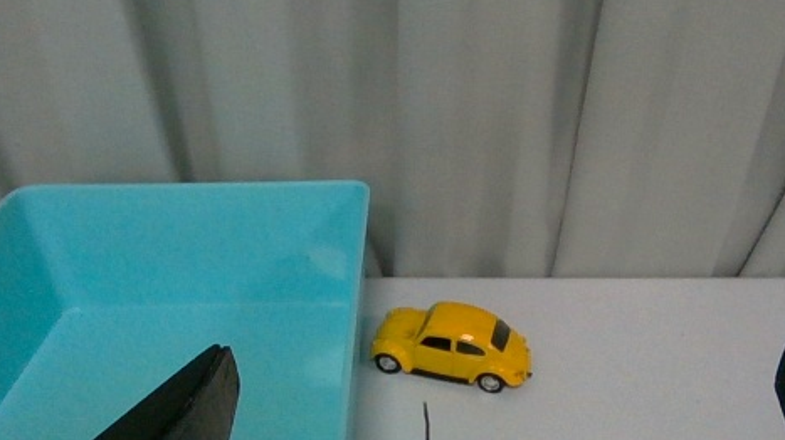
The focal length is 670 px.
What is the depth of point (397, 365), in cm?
44.5
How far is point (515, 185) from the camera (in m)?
0.49
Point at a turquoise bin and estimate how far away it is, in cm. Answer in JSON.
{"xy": [79, 296], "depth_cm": 49.1}
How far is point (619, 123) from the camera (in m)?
0.45
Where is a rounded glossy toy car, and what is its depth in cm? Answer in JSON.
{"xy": [454, 341], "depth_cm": 42.4}
